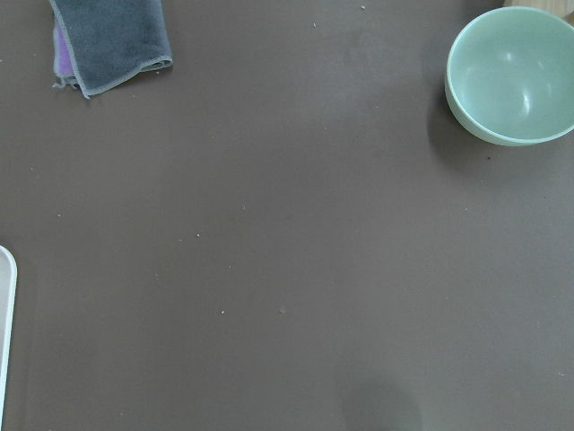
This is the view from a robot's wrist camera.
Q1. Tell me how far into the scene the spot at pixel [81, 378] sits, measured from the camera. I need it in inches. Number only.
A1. 16.2

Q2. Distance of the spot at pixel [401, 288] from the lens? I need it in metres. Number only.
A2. 0.406

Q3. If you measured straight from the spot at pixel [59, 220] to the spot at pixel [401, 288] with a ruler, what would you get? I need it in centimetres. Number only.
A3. 36.0

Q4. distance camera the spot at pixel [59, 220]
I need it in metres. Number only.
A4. 0.438

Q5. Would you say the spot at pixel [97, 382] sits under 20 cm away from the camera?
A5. no

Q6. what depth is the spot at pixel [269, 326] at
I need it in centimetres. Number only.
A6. 40.8

